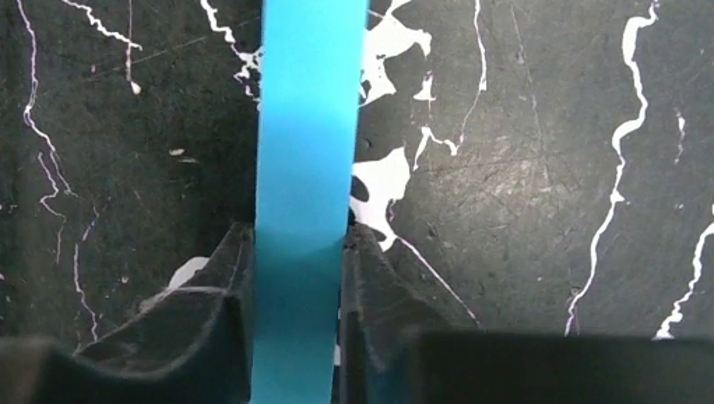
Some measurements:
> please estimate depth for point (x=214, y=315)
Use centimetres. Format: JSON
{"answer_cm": 8.8}
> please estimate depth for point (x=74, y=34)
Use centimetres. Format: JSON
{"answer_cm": 13.2}
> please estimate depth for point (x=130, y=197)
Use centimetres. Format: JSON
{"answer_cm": 14.7}
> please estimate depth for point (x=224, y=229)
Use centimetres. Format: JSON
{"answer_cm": 15.1}
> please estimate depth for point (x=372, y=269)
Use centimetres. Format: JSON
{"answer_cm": 11.1}
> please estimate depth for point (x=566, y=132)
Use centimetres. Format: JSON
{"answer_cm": 14.4}
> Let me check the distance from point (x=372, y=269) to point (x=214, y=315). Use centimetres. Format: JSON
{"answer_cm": 3.3}
